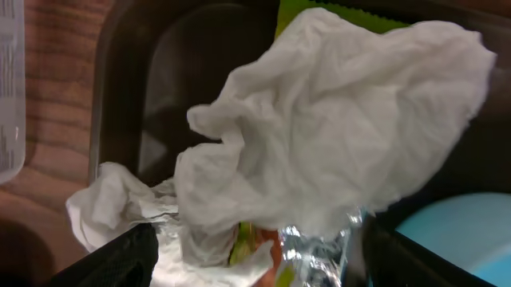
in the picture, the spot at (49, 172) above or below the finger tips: above
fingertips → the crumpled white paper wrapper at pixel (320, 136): 0.043 m
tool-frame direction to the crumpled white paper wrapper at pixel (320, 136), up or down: up
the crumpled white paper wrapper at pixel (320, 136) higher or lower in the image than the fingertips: higher
